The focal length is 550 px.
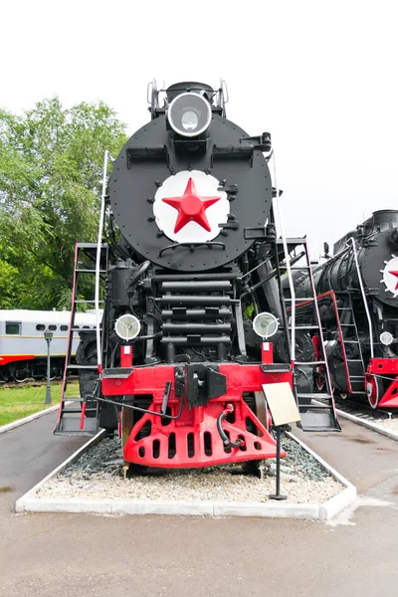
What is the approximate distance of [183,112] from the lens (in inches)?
240

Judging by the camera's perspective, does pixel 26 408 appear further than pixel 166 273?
Yes

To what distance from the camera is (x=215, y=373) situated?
211 inches

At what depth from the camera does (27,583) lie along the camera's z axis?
11.8 ft

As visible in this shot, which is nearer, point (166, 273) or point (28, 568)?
point (28, 568)

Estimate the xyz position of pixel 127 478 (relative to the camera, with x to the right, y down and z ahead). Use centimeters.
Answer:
(-77, 196, 595)

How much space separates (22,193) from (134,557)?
69.1ft

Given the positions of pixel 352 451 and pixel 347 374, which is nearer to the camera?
pixel 352 451

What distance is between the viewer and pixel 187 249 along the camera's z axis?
6.16m

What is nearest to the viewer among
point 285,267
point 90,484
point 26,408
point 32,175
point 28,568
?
point 28,568

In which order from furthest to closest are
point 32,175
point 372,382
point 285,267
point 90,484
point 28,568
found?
point 32,175 → point 372,382 → point 285,267 → point 90,484 → point 28,568

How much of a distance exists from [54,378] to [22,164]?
8.92 m

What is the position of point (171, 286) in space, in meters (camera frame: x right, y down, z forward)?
(-0.30, -0.14, 5.97)

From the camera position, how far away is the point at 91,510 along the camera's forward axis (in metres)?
4.99

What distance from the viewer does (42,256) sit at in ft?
83.5

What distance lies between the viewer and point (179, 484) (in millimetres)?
5738

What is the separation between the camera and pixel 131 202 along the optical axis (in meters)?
6.24

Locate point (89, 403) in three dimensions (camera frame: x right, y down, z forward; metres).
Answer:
(-1.25, 1.20, 6.23)

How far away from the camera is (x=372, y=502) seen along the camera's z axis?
5.35 m

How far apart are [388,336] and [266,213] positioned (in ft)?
17.7

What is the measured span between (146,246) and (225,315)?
1.18 m

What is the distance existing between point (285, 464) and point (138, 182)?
12.3 feet

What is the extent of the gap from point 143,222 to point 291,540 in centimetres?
361
